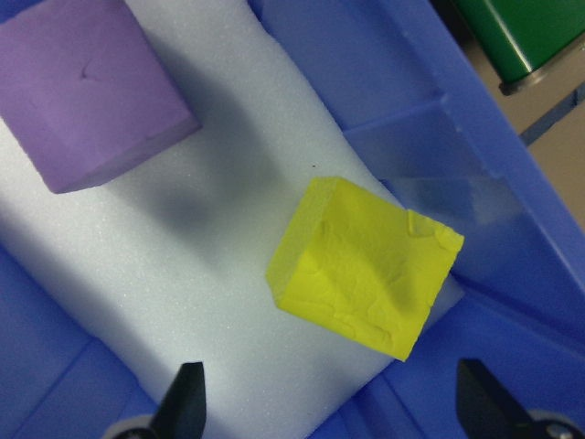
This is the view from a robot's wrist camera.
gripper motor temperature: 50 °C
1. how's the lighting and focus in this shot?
fairly soft light with shadows, slightly soft focus
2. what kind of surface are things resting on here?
they're on a white, foam-like sheet lining a plastic bin.
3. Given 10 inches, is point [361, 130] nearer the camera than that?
Yes
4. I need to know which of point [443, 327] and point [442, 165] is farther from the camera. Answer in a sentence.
Point [443, 327] is farther.
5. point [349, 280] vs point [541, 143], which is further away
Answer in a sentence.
I think point [541, 143].
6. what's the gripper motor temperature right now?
50 °c
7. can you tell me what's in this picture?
a yellow block and a purple block sit on a white foam-like sheet in a blue plastic bin, with gripper tips at the bottom and part of something green outside the bin.
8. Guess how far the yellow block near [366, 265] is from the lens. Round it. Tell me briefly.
About 7 inches.
